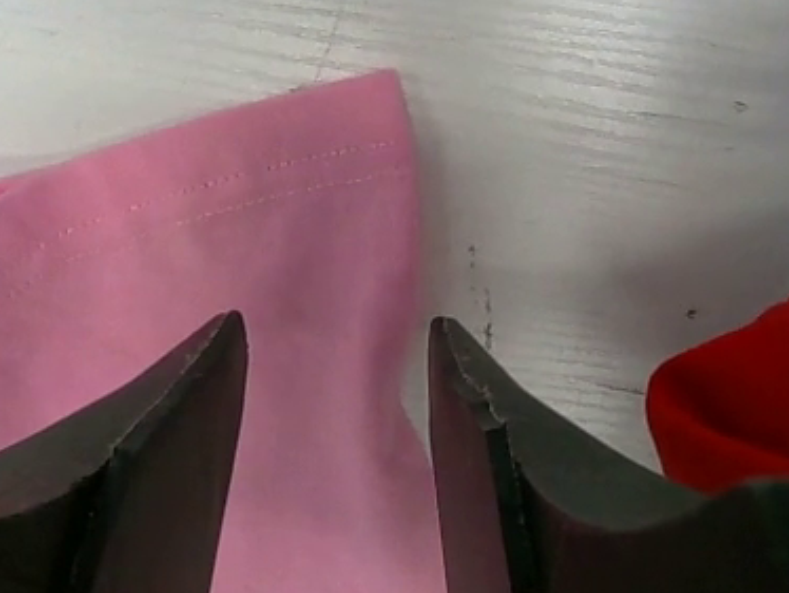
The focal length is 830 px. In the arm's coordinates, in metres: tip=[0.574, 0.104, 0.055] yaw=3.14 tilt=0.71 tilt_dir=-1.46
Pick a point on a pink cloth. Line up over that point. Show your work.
Pink cloth: at (66, 273)
Spot straight below the gripper: (356, 290)
Offset right in the image ≈ -0.066 m
Offset up in the image ≈ 0.002 m
Image right, in the arm's axes = (cos(yaw), sin(yaw)) = (cos(3.14), sin(3.14)) = (-1.000, 0.002)
Image up, in the arm's axes = (-sin(yaw), cos(yaw)) = (-0.002, -1.000)
Move = offset right * image right + offset up * image up = -0.066 * (-1.000, 0.002) + 0.002 * (-0.002, -1.000) = (0.066, -0.002) m
Target = tip + move = (0.574, 0.104) + (0.066, -0.002) = (0.640, 0.102) m
Length of the move = sqrt(0.066^2 + (-0.002)^2) = 0.066 m
Lined up before moving (within 0.02 m)? 0.066 >= 0.02, so no
